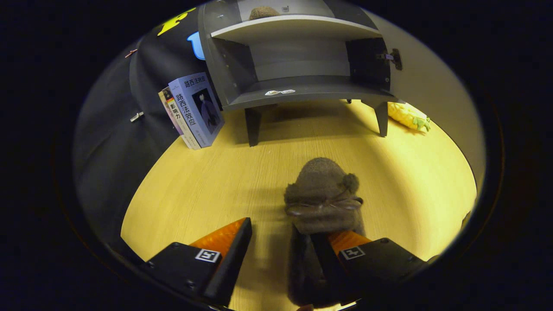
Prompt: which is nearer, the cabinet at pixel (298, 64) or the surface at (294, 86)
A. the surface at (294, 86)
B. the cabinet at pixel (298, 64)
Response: A.

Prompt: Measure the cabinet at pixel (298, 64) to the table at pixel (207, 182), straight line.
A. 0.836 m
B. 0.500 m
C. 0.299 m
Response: B.

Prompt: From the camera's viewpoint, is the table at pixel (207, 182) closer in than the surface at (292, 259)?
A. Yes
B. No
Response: B.

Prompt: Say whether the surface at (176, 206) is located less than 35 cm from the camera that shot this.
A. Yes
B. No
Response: A.

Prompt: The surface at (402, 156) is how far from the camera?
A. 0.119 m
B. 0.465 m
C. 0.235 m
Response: C.

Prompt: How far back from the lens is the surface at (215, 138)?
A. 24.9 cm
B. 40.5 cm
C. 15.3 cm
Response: B.

